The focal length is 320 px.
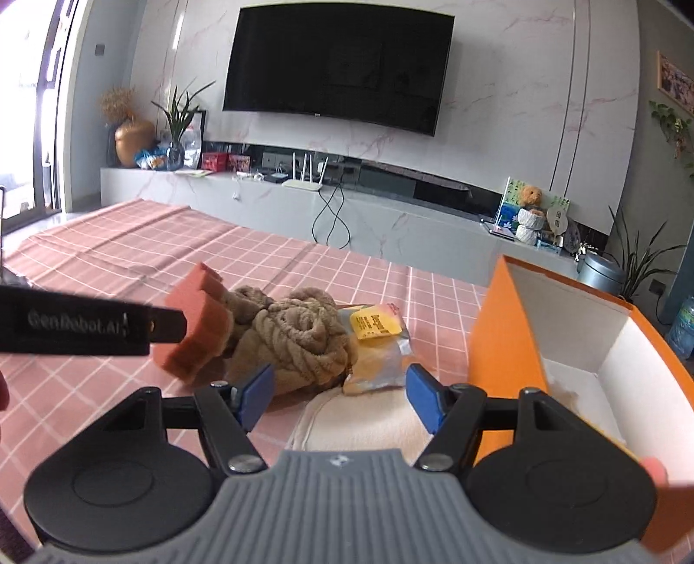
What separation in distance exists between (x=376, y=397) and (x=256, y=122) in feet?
6.003

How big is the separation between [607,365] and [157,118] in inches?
101.53

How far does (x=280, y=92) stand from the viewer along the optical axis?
1.464m

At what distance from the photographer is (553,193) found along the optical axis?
1.399 m

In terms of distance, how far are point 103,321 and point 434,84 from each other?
63.74 inches

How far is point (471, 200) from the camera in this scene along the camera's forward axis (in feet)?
5.116

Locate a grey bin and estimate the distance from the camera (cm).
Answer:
(601,269), 109.4 cm

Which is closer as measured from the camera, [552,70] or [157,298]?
[157,298]

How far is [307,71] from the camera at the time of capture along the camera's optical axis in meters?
1.385

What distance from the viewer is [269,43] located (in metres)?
1.346

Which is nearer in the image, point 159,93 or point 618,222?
point 618,222

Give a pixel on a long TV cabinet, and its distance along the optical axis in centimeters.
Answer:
(304, 204), 152.8 centimeters

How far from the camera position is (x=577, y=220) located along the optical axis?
1411 millimetres

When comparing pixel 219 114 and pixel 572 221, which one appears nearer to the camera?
pixel 572 221

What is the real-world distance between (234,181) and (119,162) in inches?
43.21

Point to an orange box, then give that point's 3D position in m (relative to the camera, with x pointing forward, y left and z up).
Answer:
(499, 339), at (0.246, -0.130, -0.039)

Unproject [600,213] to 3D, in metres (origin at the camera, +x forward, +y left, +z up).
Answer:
(1.346, -1.437, 0.433)

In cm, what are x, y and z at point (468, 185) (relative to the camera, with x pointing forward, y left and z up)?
(153.3, -65.1, 54.6)

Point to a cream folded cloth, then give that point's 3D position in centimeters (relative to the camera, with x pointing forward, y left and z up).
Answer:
(369, 425), at (23.9, -2.1, -10.5)

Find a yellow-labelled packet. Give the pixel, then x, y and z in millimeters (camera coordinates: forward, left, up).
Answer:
[378, 343], at (292, -32, -47)

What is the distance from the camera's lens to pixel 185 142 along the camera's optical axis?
1751 mm

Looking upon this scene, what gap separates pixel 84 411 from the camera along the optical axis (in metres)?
0.186
